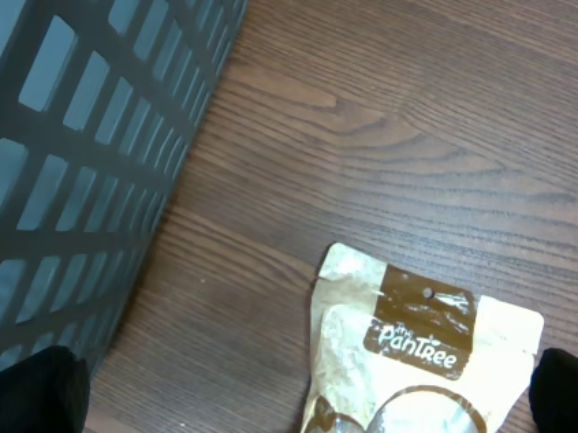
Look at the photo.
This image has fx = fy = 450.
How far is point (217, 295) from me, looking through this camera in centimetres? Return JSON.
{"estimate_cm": 32.7}

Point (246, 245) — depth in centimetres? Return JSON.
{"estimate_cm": 32.8}

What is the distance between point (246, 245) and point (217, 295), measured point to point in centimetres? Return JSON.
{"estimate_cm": 4.3}

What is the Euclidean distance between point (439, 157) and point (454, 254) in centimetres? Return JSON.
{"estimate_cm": 7.2}

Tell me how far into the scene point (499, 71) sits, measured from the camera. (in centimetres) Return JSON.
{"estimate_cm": 32.6}

